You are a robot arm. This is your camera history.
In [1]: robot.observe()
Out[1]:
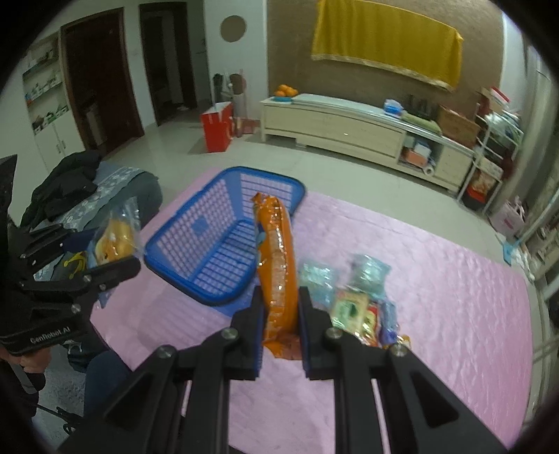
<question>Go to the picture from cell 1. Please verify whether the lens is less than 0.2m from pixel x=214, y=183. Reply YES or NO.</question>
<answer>NO</answer>
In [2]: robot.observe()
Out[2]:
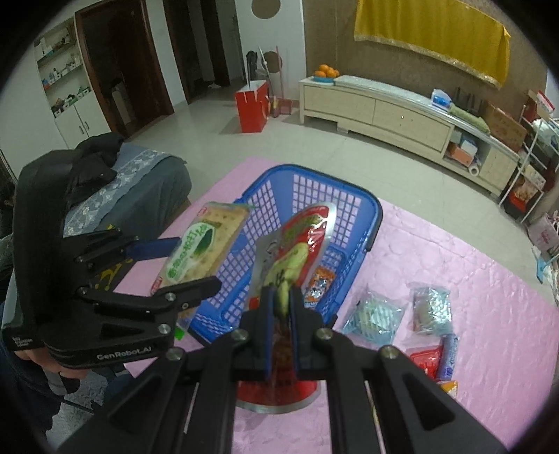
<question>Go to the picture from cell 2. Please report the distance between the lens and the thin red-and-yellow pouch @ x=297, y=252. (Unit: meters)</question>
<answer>0.130m</answer>
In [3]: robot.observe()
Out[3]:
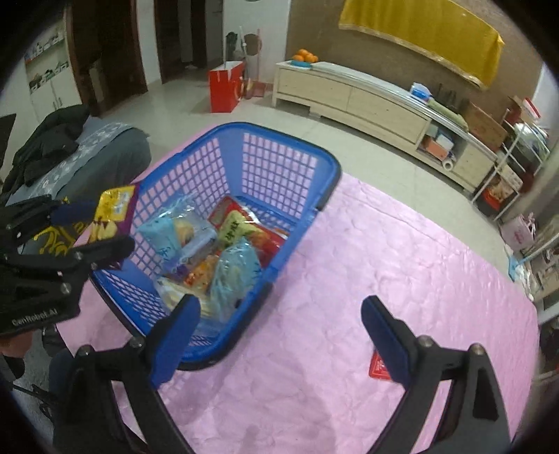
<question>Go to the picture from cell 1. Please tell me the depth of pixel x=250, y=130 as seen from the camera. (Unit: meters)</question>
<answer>1.841m</answer>
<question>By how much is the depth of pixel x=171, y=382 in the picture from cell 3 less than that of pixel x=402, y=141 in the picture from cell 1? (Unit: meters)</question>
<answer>1.006m</answer>
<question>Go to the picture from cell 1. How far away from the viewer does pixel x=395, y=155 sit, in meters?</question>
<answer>1.288m</answer>
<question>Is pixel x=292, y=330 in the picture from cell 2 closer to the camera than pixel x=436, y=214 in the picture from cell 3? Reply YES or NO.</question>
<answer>YES</answer>
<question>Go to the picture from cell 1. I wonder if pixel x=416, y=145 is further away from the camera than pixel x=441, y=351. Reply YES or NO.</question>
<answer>YES</answer>
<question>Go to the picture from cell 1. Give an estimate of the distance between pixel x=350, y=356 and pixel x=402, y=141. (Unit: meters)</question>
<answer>1.559m</answer>
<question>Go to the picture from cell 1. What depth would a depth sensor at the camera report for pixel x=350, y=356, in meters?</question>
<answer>0.061m</answer>
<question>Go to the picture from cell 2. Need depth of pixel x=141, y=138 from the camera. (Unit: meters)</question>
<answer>1.825m</answer>
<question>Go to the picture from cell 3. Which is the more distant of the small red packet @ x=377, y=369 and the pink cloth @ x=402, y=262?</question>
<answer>The pink cloth</answer>
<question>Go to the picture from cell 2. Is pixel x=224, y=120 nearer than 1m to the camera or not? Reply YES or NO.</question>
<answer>NO</answer>
